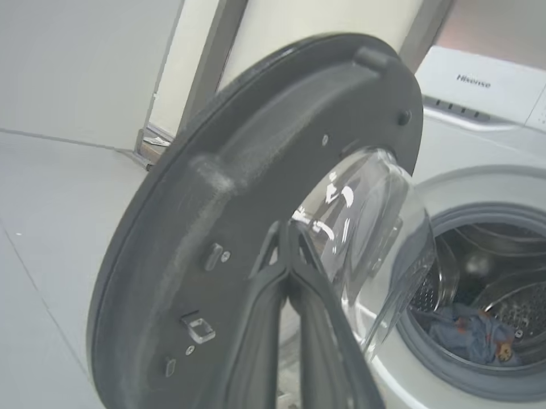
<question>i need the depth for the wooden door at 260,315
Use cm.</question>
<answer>Not in the image.</answer>
<question>Can the camera see the slick washing machine door right now? Yes or no?</question>
<answer>Yes.</answer>
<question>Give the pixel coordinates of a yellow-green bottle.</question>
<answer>Not in view.</answer>
